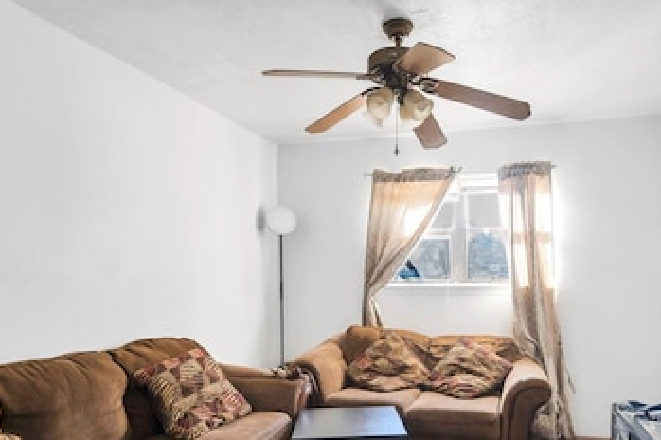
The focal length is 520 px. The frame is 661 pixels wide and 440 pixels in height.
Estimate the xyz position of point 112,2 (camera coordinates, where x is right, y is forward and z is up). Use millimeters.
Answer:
(-971, 2707, 970)

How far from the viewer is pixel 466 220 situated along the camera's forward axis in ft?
14.6

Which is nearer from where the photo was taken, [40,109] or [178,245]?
[40,109]

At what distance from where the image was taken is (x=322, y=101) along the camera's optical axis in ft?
12.8

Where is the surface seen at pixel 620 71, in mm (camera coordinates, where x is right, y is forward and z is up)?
(1797, 3132, 907)

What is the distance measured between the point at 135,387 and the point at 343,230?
2.42 m

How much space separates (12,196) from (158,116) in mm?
1187

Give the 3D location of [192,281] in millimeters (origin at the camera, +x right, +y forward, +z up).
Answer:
(-973, 3912, -471)

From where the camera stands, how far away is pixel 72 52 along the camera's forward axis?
121 inches

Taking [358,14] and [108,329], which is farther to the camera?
[108,329]

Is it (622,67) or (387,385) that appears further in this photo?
(387,385)

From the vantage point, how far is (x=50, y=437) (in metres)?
2.30

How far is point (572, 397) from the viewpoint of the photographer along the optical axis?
387cm

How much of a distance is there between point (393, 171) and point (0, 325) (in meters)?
3.09

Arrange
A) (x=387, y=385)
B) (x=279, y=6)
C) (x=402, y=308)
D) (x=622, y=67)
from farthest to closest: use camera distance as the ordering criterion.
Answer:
(x=402, y=308) → (x=387, y=385) → (x=622, y=67) → (x=279, y=6)

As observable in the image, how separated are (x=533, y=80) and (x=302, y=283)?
269 cm

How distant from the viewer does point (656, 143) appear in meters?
3.88

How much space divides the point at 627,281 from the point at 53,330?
3.89 meters

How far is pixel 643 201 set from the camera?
3.85 meters

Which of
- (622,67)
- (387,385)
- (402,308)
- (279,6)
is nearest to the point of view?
(279,6)

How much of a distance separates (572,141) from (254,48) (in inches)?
103

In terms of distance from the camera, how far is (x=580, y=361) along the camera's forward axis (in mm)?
3880

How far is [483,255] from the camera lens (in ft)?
14.3
